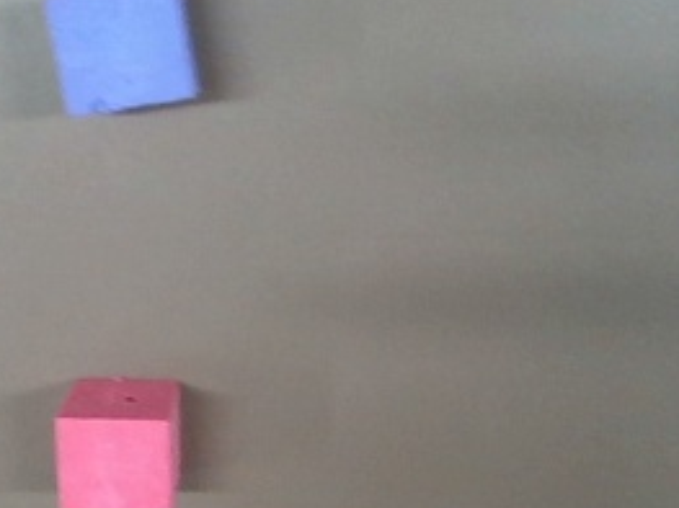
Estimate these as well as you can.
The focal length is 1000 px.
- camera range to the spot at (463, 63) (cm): 54.3
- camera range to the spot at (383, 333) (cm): 57.2
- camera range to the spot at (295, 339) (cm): 56.8
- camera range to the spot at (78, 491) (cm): 51.6
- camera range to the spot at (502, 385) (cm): 58.4
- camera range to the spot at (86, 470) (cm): 51.4
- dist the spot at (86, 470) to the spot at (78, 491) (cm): 1.3
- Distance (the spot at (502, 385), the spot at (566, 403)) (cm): 3.9
